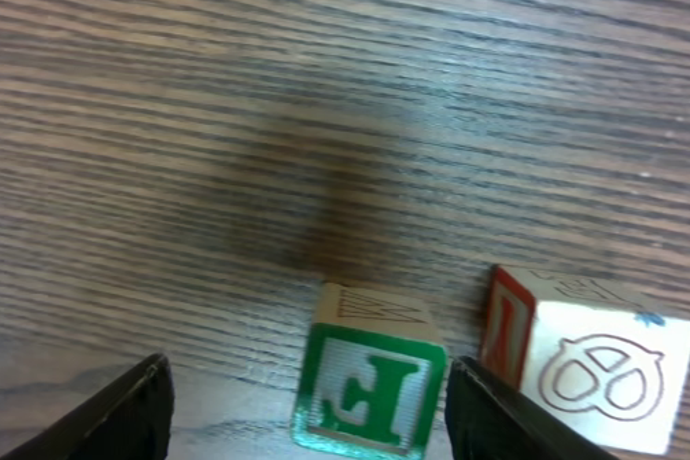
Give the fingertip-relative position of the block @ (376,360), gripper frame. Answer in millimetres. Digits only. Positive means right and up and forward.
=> 15, 5, 1
